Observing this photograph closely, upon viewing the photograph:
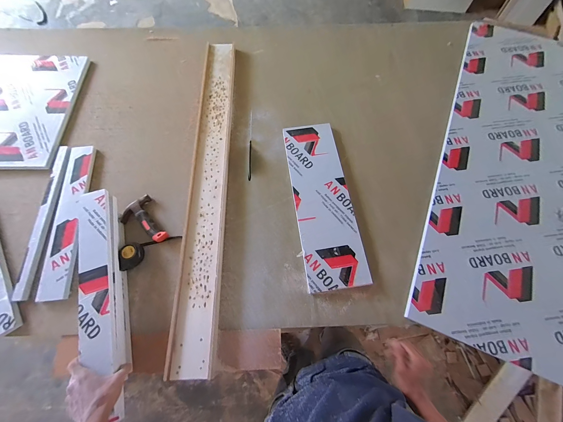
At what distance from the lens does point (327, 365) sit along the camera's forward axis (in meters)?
0.59

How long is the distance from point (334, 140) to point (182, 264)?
62.2cm

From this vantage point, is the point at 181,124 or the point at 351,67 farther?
the point at 351,67

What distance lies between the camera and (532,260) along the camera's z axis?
63.9cm

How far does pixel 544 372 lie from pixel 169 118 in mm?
1275

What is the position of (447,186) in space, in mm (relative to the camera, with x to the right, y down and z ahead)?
(512, -74, 730)

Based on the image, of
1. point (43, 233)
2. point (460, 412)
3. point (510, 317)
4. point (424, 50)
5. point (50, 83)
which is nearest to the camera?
point (510, 317)

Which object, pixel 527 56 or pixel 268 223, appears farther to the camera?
pixel 527 56

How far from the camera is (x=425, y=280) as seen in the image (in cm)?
63.5

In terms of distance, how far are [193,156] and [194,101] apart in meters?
0.24

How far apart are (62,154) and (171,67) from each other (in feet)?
1.65

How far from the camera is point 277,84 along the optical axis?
3.030 ft

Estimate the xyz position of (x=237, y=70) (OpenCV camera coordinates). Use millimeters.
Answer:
(-170, -543, 916)

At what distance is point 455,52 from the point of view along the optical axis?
3.212 feet

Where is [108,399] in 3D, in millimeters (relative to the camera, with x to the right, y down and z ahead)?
(-342, 374, 468)

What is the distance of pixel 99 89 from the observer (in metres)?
0.90

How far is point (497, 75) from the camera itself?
0.88 metres

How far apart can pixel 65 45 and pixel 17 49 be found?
0.17m

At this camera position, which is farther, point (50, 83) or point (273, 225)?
point (50, 83)

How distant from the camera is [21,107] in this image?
82.7cm

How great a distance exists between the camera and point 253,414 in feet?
3.84

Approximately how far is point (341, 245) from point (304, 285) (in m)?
0.15

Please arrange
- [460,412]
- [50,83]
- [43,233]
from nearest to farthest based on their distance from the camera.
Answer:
[43,233], [50,83], [460,412]
